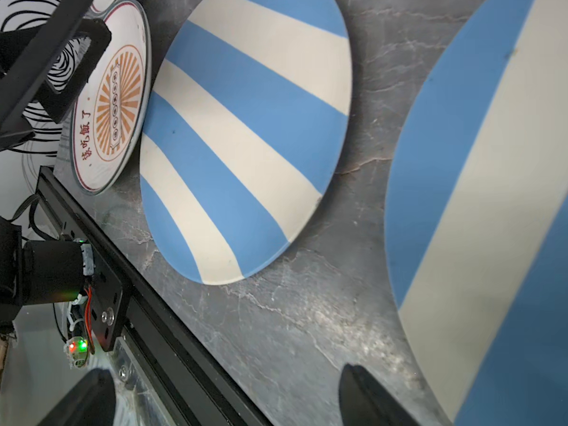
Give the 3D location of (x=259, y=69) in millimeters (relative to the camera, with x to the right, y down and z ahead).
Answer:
(-18, -89, 207)

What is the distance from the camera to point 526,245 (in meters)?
0.13

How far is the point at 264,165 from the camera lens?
0.647ft

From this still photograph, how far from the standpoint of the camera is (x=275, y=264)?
189mm

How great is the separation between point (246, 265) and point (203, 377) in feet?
0.29

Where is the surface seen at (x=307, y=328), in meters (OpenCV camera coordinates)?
(0.010, 0.056, 0.173)

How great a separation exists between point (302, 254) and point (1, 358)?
712mm

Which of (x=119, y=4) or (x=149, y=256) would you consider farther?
(x=119, y=4)

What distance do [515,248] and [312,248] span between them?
0.266 feet

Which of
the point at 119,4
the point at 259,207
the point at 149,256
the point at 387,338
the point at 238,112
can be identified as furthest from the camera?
the point at 119,4

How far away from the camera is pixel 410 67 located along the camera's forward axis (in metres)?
0.15

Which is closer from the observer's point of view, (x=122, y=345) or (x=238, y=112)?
(x=238, y=112)

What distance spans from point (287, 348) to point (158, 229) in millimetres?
139

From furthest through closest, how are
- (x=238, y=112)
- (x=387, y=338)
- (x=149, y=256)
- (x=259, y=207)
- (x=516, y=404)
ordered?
(x=149, y=256) → (x=238, y=112) → (x=259, y=207) → (x=387, y=338) → (x=516, y=404)

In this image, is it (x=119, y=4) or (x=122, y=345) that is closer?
(x=122, y=345)

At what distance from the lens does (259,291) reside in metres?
0.20

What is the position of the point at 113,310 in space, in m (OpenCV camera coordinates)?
(-0.162, 0.087, 0.278)

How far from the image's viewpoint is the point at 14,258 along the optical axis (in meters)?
0.26

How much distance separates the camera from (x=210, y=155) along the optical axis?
230mm

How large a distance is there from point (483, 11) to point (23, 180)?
2.201 ft

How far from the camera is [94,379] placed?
0.254 feet

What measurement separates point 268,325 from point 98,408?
11.9cm

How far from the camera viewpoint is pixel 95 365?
0.30 m
